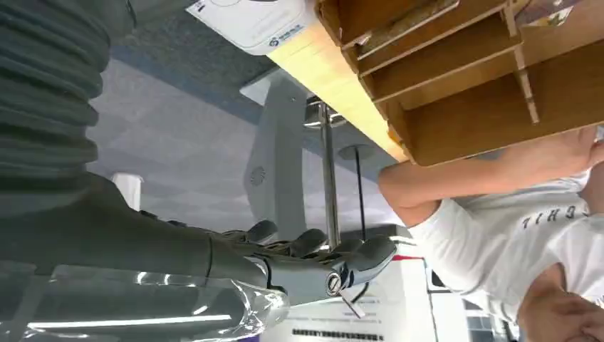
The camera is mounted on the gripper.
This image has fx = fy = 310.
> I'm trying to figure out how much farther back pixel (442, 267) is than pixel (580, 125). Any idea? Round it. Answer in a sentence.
Depth-wise, pixel (442, 267) exceeds pixel (580, 125) by 49 cm.
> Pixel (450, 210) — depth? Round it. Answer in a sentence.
The distance from the camera to pixel (450, 210) is 66 cm.
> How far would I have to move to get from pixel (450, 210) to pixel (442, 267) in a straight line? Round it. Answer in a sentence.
Measured in 3D, the distance from pixel (450, 210) to pixel (442, 267) is 14 cm.
